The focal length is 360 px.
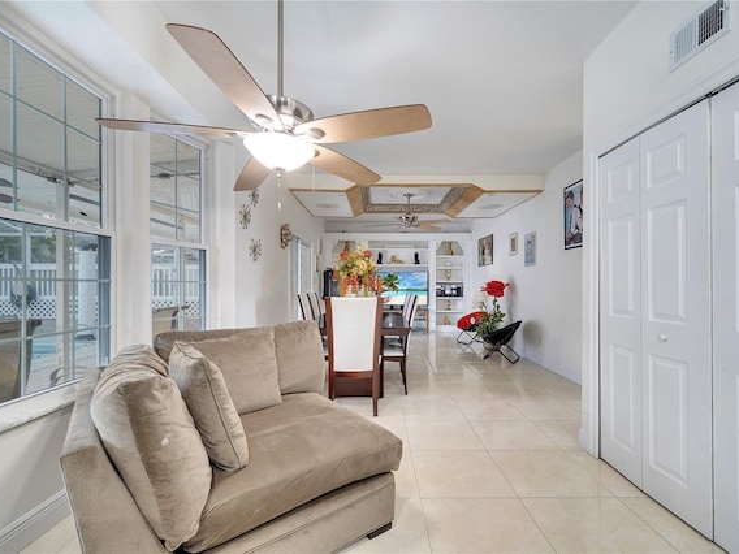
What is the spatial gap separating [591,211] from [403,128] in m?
1.53

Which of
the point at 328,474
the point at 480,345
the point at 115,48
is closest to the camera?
the point at 328,474

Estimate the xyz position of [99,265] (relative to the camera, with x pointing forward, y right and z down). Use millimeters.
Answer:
(2125, -1562, -64)

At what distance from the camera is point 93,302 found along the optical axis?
6.84ft

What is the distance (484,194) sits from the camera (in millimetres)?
5153

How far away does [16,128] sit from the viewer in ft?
5.41

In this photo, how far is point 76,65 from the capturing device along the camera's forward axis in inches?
75.3

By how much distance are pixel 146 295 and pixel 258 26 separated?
177 cm

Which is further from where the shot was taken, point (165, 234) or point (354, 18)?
point (165, 234)

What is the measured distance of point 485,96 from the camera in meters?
2.89

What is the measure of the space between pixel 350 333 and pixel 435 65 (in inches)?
85.0

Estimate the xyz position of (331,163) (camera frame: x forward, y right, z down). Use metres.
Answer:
(2.02, -0.21, -0.64)

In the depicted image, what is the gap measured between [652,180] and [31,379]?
3266 millimetres

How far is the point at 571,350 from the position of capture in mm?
4233

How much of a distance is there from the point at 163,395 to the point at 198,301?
2120mm

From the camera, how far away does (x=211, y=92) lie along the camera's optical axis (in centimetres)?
264

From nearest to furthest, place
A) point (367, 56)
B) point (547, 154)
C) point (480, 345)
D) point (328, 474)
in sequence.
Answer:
1. point (328, 474)
2. point (367, 56)
3. point (547, 154)
4. point (480, 345)

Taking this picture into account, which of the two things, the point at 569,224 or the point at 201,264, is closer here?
the point at 201,264

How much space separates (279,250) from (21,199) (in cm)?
305

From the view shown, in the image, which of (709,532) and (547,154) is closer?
(709,532)

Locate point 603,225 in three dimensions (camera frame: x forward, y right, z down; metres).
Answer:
(2.29, 1.52, -0.33)

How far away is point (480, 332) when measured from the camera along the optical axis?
5762 mm

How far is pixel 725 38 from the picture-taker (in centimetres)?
149
